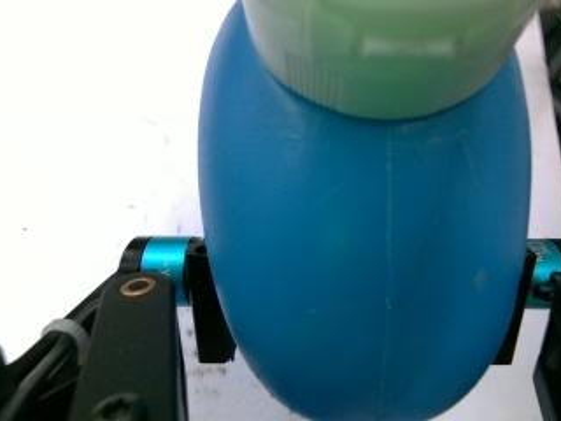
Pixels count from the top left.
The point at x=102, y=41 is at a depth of 13.6 inches.
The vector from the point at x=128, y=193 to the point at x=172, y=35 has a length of 6.2 inches.
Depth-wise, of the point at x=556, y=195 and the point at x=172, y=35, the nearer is the point at x=556, y=195.
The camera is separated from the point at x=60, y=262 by 10.3 inches.
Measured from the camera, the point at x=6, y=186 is 11.3 inches away.
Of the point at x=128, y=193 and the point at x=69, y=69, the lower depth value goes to the point at x=128, y=193.
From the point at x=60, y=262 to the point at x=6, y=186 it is 3.0 inches.
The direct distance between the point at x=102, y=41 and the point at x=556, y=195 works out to 15.6 inches.
